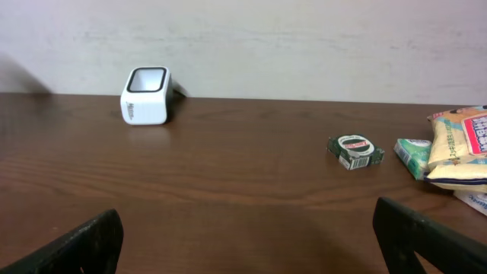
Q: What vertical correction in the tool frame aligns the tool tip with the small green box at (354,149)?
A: 11 cm down.
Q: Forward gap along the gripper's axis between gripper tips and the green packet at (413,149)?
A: Roughly 27 cm.
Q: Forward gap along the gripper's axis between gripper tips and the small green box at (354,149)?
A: Roughly 27 cm.
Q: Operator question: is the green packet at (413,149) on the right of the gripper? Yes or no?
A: Yes.
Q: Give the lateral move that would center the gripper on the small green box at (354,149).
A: 17 cm to the right.
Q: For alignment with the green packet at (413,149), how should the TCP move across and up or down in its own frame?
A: 26 cm to the right and 10 cm down.
